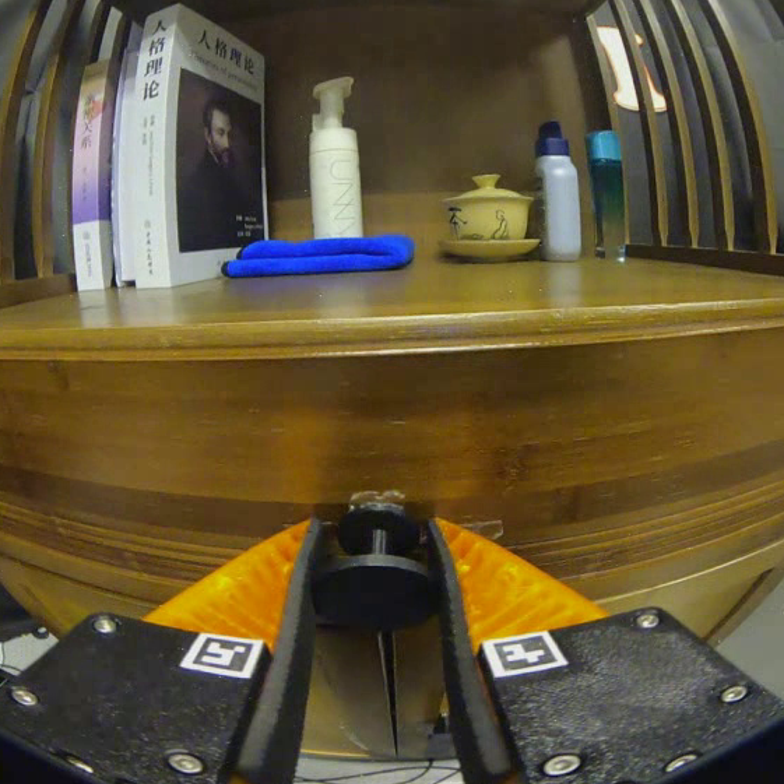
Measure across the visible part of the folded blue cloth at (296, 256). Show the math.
Actual span ≈ 14.2 cm
Edge pixels: (230, 260), (415, 251)
Span in pixels = √((415 - 230)² + (260 - 251)²) = 185 px
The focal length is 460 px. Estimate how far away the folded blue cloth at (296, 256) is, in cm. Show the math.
Depth = focal length · actual span / span in pixels = 460 · 14.2 / 185 = 35.3 cm
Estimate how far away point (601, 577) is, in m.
0.141
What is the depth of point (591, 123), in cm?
44.3
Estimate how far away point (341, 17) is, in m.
0.417
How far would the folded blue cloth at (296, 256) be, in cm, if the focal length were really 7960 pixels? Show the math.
Depth = focal length · actual span / span in pixels = 7960 · 14.2 / 185 = 611.0 cm
